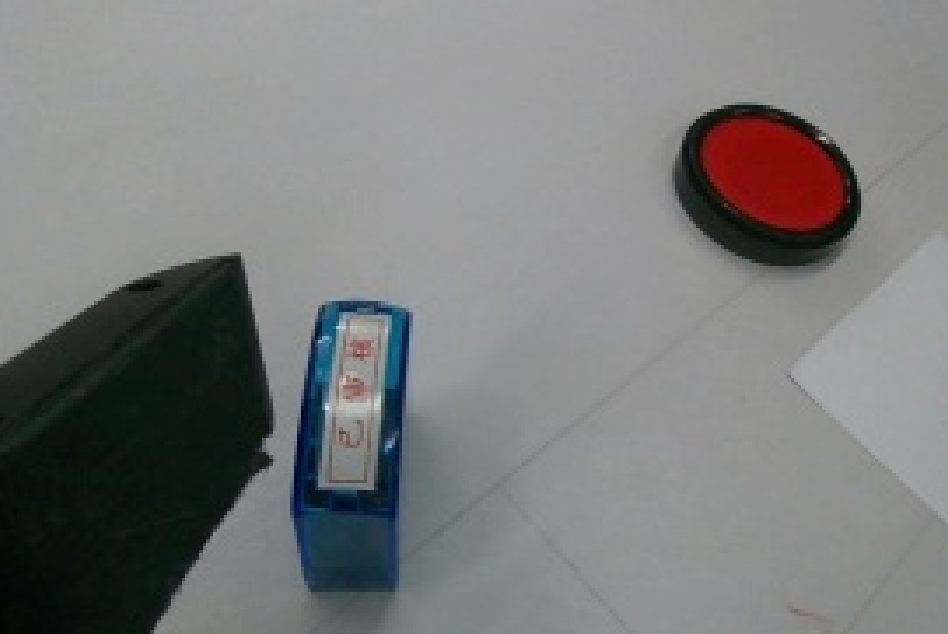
Question: Please work out how wide the small blue rectangular plastic stamp located at x=348, y=457 is. Give it in cm.
Answer: 1.8 centimeters

Question: Which one's further back, the paper located at x=911, y=369 or the small blue rectangular plastic stamp located at x=348, y=457?
Answer: The paper

